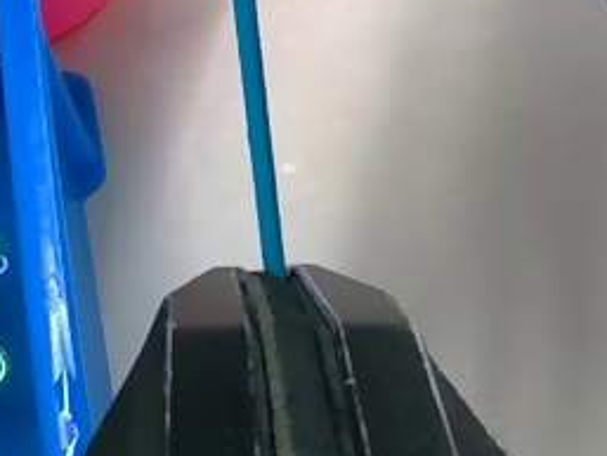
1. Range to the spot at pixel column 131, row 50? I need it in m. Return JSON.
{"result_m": 0.307}
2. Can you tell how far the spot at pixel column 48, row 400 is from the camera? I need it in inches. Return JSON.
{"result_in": 6.6}
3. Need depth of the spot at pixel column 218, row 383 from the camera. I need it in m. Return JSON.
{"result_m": 0.066}
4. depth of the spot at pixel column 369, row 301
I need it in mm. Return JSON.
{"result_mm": 78}
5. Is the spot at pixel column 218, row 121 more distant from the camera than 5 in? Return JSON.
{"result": true}
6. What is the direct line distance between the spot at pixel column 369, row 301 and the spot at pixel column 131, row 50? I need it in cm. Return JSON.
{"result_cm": 24.5}
